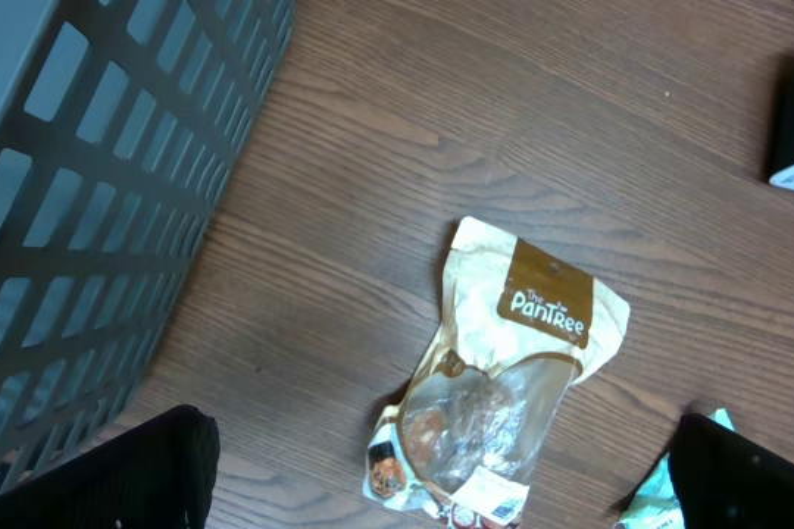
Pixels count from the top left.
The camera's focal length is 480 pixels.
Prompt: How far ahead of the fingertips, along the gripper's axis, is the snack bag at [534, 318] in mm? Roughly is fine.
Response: 211

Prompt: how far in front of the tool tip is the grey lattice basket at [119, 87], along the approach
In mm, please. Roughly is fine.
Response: 103

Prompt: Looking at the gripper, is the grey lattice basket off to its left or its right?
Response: left

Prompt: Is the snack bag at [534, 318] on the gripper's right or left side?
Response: right

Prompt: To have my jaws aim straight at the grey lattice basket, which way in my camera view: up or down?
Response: up

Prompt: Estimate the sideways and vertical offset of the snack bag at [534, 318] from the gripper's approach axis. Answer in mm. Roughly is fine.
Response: 66 to the right and 106 down

